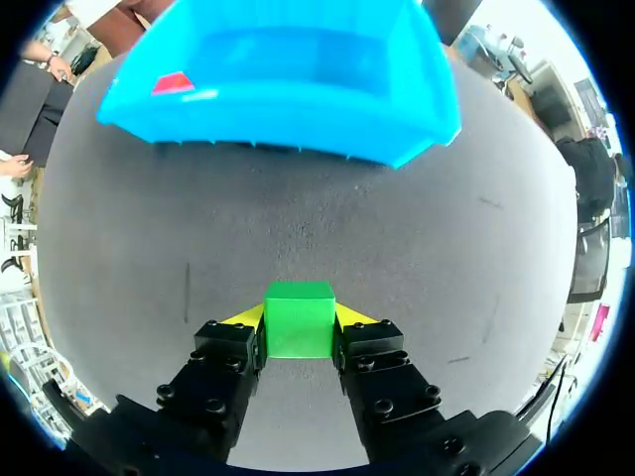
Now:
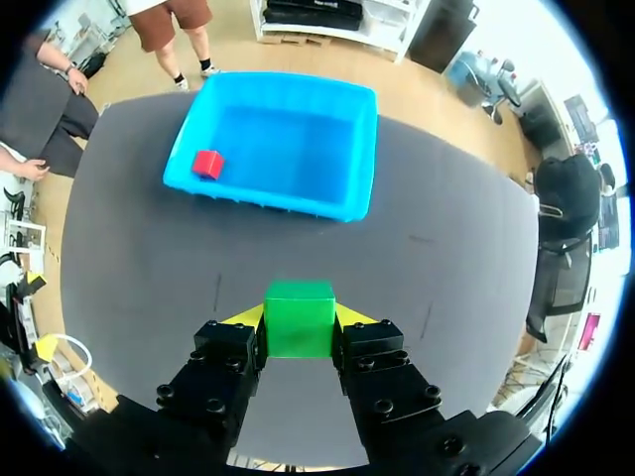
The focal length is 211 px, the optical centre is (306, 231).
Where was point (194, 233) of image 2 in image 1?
[152, 200]
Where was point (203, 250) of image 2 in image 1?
[164, 225]
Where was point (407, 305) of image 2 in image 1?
[475, 300]
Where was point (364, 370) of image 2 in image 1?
on the gripper
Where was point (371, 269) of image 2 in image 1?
[435, 246]
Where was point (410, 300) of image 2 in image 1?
[479, 292]
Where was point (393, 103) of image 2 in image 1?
hidden
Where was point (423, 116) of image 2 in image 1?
hidden
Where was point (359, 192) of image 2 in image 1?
[431, 101]
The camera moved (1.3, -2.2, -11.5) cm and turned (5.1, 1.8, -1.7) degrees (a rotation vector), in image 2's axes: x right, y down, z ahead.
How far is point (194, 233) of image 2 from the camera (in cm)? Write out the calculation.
Match in image 1: (152, 200)
Lens distortion: too large to triangulate
Depth by eye ≈ 26.5 cm
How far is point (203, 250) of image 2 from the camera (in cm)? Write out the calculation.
Match in image 1: (164, 225)
Lens distortion: too large to triangulate
Depth by eye ≈ 26.2 cm
